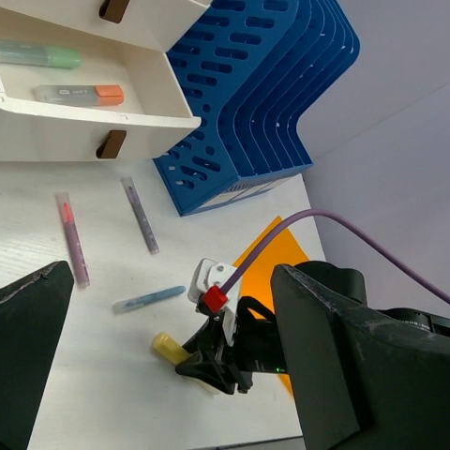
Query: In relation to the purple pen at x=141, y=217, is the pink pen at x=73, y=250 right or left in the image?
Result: left
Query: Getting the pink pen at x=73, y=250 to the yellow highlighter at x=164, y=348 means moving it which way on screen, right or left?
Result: right
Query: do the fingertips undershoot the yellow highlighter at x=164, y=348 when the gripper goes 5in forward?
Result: no
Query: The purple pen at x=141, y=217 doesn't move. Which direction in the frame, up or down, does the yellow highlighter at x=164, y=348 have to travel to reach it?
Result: up
